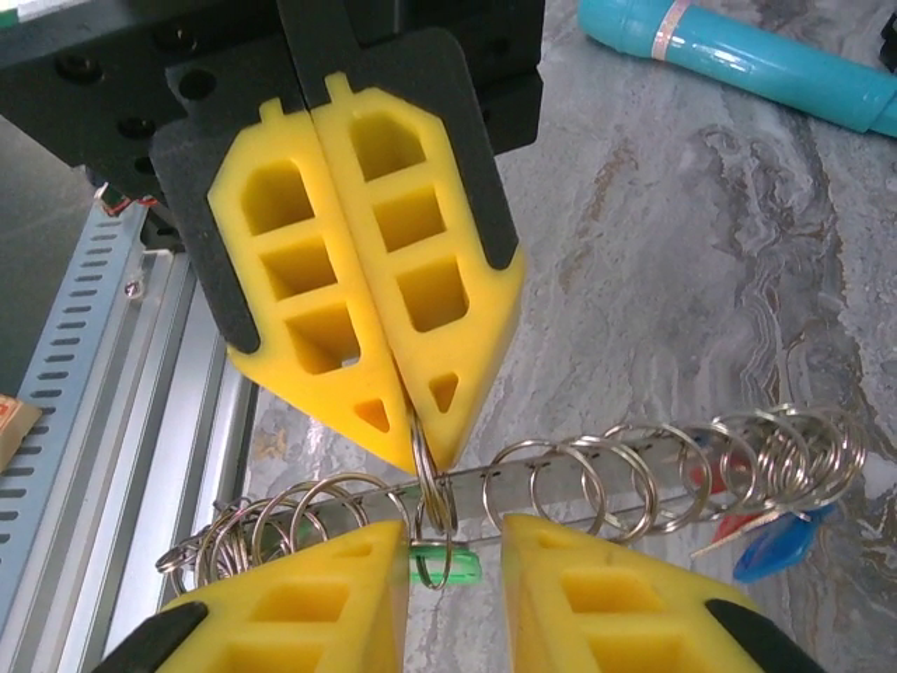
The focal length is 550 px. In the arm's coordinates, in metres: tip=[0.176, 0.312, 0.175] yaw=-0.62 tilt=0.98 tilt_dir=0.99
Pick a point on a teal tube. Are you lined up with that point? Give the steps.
Teal tube: at (843, 91)
Where the gripper would land, going straight down: (478, 612)
Offset right in the picture: about 0.228 m
Offset up in the picture: about 0.267 m
Picture right, in the arm's axes = (cos(yaw), sin(yaw)) = (cos(-0.62), sin(-0.62)) = (0.814, -0.581)
Picture up, in the arm's axes = (-sin(yaw), cos(yaw)) = (0.581, 0.814)
Move = offset right * picture right + offset up * picture up = 0.228 * (0.814, -0.581) + 0.267 * (0.581, 0.814) = (0.341, 0.085) m
Goal = tip + move = (0.176, 0.312) + (0.341, 0.085) = (0.517, 0.397) m
Distance to move = sqrt(0.341^2 + 0.085^2) = 0.351 m
Lined up (within 0.02 m)? 0.351 >= 0.02, so no
